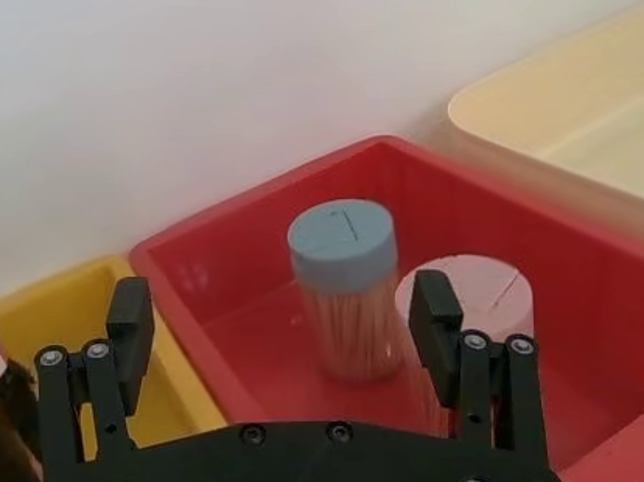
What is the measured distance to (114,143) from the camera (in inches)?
12.63

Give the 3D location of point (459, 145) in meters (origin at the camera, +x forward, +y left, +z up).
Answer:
(0.378, -0.082, 0.058)

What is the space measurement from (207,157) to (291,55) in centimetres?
7.9

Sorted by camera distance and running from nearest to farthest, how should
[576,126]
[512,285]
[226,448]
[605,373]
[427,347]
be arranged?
1. [226,448]
2. [427,347]
3. [512,285]
4. [605,373]
5. [576,126]

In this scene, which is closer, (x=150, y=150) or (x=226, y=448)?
(x=226, y=448)

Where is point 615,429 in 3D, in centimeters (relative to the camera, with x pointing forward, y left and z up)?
(27.2, -12.3, -8.0)

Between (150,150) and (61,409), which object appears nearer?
(61,409)

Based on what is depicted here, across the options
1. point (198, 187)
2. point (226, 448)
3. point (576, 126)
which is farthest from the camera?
point (576, 126)

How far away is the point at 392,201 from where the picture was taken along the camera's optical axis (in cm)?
40.7

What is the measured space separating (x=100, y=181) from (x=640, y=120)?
1.368 ft

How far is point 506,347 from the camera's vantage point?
0.156 meters

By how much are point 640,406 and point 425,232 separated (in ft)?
0.495

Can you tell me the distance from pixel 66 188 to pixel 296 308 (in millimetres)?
152

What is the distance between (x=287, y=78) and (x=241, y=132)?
0.042m

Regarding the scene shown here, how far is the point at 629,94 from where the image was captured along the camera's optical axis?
0.508 meters

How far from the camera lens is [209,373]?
0.808ft

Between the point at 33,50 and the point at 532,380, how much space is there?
10.17 inches

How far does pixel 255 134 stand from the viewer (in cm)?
36.7

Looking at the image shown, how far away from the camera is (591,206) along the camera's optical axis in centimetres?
30.0

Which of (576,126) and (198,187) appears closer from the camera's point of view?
(198,187)

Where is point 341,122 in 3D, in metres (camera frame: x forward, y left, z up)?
(0.397, -0.012, 0.077)

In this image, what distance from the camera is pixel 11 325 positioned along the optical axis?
1.020ft

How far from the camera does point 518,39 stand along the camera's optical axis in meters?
0.453
